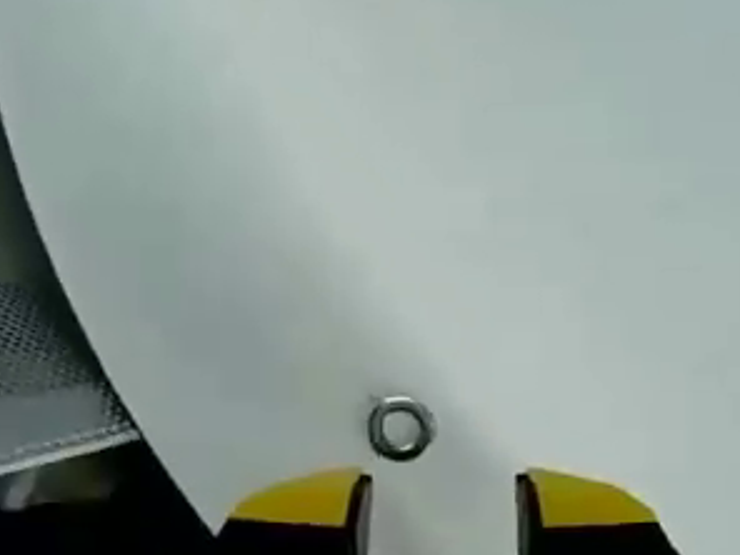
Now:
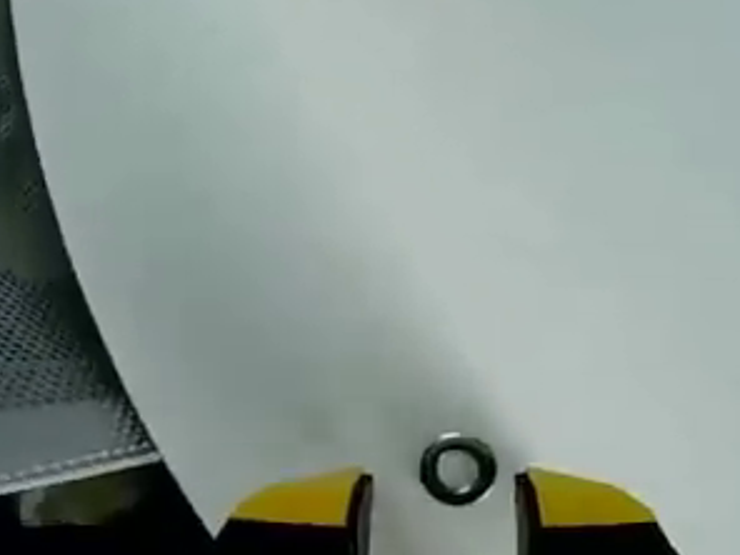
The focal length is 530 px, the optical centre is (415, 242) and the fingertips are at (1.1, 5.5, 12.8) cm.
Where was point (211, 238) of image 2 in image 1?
[175, 234]
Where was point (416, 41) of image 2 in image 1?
[360, 45]
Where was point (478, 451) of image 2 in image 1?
[421, 415]
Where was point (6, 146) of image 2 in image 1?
out of view
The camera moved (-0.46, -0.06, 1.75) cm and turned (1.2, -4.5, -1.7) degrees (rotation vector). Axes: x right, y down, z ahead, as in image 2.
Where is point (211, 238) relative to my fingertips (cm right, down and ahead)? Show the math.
In image 1: (175, 234)
Lens distortion: too large to triangulate
Depth by eye ≈ 15.3 cm
Right of the camera ≈ -6.2 cm
Down from the camera ≈ -0.1 cm
Offset = (right, down, depth) - fingertips = (-6.2, -0.1, 15.3) - (1.1, 5.5, 12.8) = (-7.3, -5.6, 2.5) cm
Between the fingers? no
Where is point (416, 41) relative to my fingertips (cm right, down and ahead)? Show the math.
In image 1: (360, 45)
Lens distortion: small
With the camera's turn undone = (360, 45) rotated by (-1.2, 4.5, 1.7) degrees = (408, 58)
Disparity in y = 58 - 41 = 17 px
Pixels from centre = 58 - 242 = -184 px
Depth = (focal length × move down - pixels from centre × move ahead) / disparity = (530 × (-0.06) - (-184) × 1.75) / 17 = (-31.8 - (-322)) / 17 = 290.2 / 17 = 17.1 cm
Right of the camera ≈ 0.0 cm
Down from the camera ≈ -6.9 cm
Offset = (right, down, depth) - fingertips = (0.0, -6.9, 17.1) - (1.1, 5.5, 12.8) = (-1.1, -12.4, 4.3) cm
Between the fingers? no
